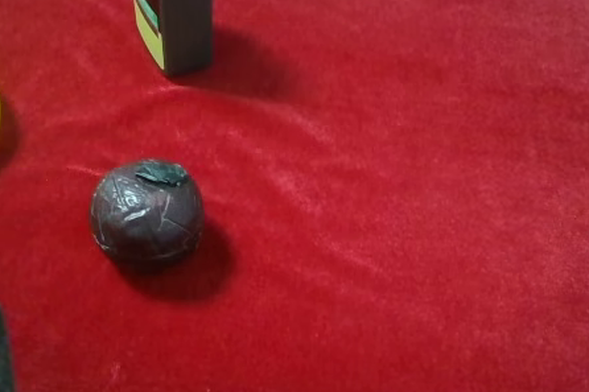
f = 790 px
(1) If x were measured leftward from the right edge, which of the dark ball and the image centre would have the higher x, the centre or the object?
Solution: The object
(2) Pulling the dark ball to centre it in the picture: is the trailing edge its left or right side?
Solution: Left
